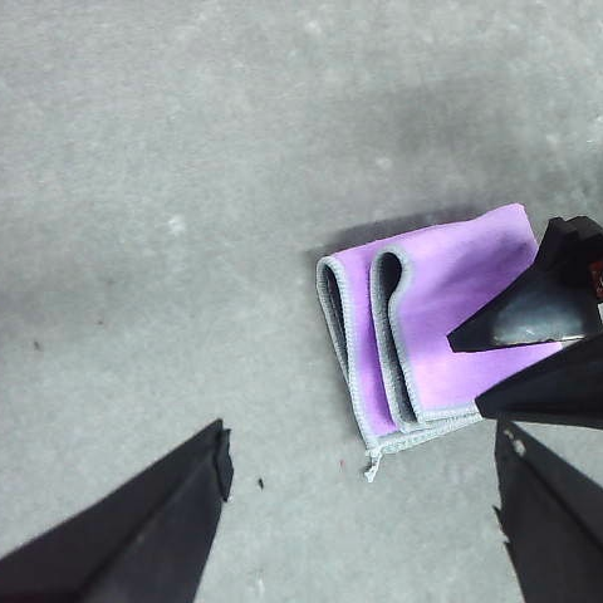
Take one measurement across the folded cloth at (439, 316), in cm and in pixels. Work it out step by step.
Real span ≈ 11.5 cm
Opposite edges: (416, 230), (468, 423)
Span in the image = sqrt((468 - 416)^2 + (423 - 230)^2) = 200 px
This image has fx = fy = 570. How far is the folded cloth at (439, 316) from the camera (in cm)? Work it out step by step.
Depth = focal length * real span / span in the image = 570 * 11.5 / 200 = 32.8 cm
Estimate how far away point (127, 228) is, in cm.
28.9
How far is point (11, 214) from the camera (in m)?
0.272
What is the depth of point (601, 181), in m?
0.403
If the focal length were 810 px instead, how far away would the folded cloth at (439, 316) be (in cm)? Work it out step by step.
Depth = focal length * real span / span in the image = 810 * 11.5 / 200 = 46.6 cm
